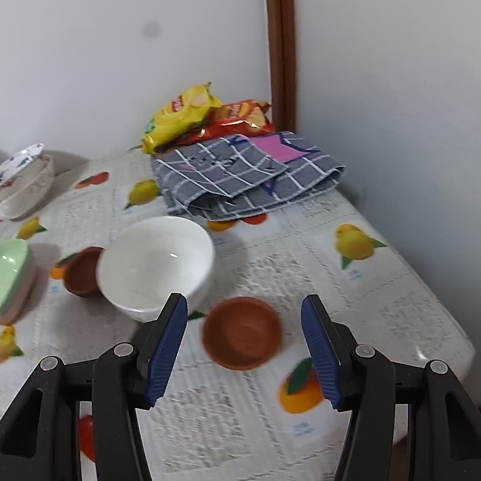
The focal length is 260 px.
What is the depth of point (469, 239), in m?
0.286
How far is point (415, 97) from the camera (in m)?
0.301
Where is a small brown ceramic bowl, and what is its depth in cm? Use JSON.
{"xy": [242, 330], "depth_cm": 23.6}
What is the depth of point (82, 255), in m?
0.296
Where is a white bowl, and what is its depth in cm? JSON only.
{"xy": [159, 257], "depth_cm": 29.3}
